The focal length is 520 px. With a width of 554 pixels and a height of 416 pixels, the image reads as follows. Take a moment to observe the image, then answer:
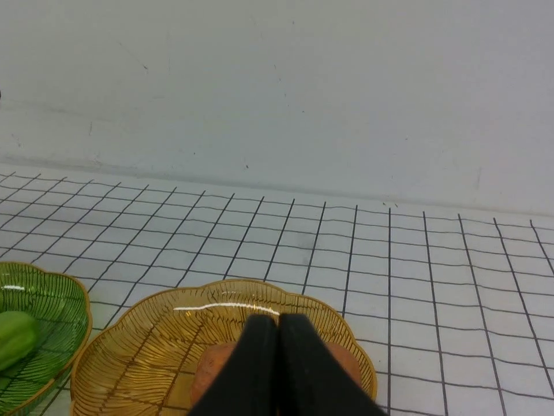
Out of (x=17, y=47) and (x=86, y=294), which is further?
(x=17, y=47)

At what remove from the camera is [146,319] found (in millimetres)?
510

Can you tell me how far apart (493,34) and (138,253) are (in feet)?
1.68

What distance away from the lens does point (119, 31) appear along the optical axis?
75.1cm

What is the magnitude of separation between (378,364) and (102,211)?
458 millimetres

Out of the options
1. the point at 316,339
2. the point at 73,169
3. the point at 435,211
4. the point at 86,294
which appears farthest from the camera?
the point at 73,169

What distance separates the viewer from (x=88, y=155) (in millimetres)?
863

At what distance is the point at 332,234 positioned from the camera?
2.301 ft

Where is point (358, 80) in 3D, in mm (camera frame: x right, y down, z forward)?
(109, -171, 709)

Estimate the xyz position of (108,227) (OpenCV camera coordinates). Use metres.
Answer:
(-0.232, 0.027, 0.712)

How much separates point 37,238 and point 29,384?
27.2cm

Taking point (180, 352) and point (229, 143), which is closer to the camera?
point (180, 352)

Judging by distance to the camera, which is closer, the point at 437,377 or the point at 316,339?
the point at 316,339

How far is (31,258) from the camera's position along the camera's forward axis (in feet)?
2.11

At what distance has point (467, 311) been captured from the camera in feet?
1.85

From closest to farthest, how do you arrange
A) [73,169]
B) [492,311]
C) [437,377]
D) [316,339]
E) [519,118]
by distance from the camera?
[316,339] → [437,377] → [492,311] → [519,118] → [73,169]

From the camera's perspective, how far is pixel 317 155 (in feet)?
2.54

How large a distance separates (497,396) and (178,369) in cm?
28.5

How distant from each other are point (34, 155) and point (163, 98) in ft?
0.89

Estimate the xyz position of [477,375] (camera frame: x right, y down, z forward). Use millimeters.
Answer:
(183, 153, 483)

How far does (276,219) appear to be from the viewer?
736mm

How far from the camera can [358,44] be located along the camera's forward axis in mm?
687

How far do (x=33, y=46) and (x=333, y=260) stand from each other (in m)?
0.56
